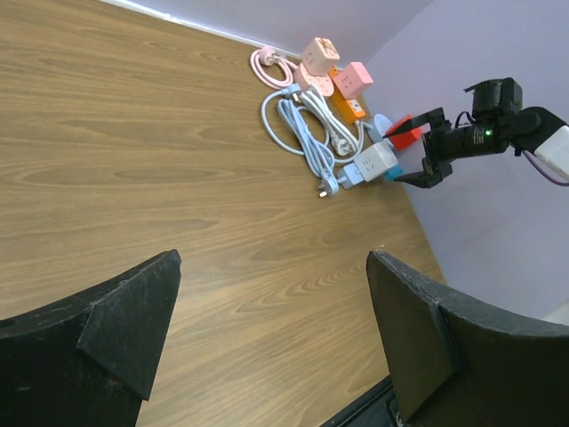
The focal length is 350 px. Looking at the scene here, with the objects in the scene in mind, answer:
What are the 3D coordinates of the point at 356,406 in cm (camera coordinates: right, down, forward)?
(10.7, 28.6, 52.8)

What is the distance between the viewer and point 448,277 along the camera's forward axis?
2.838ft

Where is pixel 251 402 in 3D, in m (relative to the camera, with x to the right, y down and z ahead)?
(-0.045, 0.229, 0.431)

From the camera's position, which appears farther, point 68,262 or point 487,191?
point 487,191

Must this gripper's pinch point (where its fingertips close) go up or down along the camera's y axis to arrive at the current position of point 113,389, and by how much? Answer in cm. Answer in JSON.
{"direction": "down", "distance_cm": 3.0}

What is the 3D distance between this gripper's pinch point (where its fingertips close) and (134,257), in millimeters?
320

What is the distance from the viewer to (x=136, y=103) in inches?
19.74

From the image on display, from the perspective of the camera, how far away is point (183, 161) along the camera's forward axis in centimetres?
51.2

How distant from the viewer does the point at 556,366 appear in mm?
50

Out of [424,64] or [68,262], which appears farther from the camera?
[424,64]

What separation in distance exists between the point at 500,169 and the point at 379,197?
26.8 centimetres

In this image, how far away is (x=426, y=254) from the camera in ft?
2.720

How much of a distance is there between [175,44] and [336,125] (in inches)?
13.77

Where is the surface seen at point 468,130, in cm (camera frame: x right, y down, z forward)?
(31.5, -15.3, 60.0)

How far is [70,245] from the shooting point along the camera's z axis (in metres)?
0.376

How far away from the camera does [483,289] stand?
0.811m

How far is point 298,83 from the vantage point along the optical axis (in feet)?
2.527

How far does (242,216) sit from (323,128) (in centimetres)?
33.8

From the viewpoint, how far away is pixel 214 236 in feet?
1.623

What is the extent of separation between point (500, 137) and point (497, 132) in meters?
0.011

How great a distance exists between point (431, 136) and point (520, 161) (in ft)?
0.802

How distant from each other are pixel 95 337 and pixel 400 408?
9.3cm

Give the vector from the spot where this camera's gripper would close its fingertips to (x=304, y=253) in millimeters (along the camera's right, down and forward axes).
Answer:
(35, 42, 438)

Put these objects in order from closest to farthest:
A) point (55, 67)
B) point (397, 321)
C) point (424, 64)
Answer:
point (397, 321), point (55, 67), point (424, 64)

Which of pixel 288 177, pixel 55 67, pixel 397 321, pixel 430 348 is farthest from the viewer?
pixel 288 177

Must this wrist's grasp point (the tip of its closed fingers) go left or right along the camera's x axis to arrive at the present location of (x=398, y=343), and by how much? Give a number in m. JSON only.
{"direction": "right", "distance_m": 0.042}

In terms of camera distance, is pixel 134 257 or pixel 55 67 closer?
pixel 134 257
